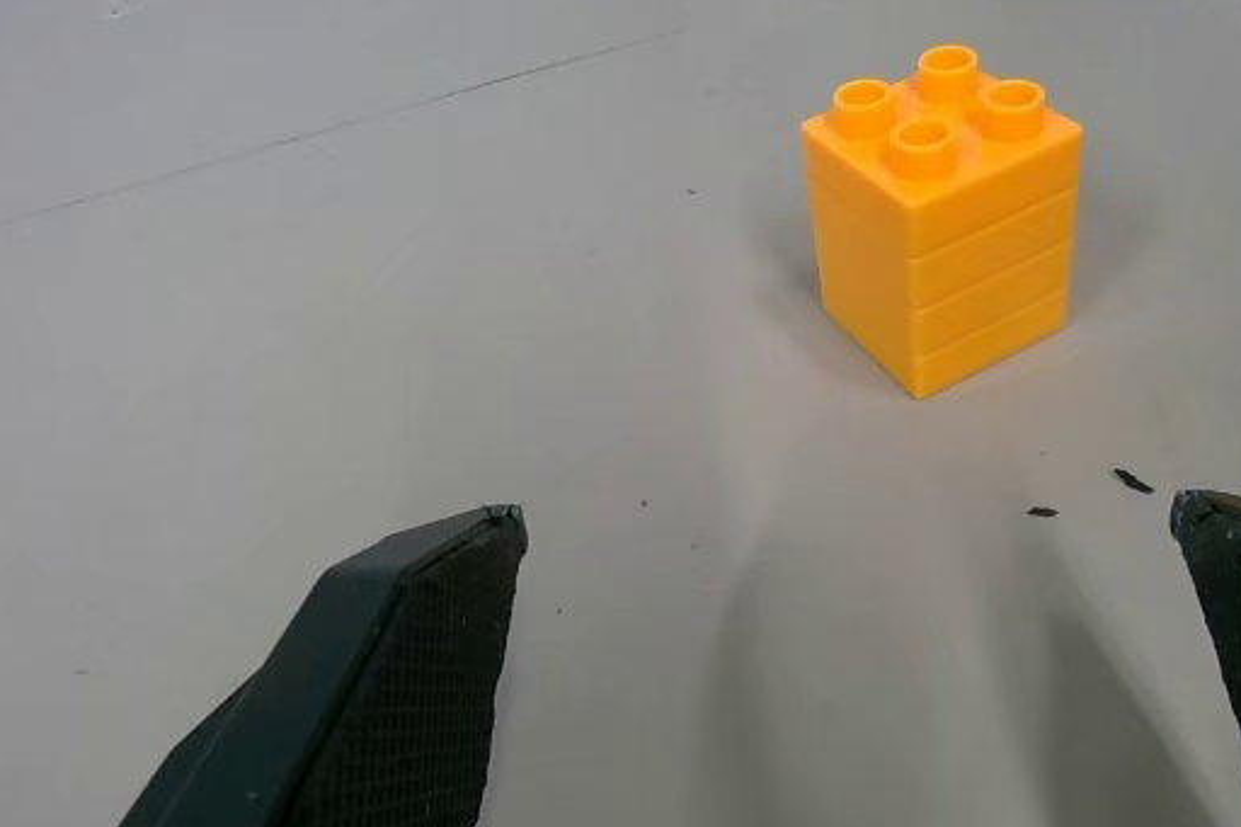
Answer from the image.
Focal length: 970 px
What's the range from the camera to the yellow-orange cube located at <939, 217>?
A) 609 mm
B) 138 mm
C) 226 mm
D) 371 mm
B) 138 mm
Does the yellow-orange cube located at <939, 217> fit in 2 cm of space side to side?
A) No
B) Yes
A) No
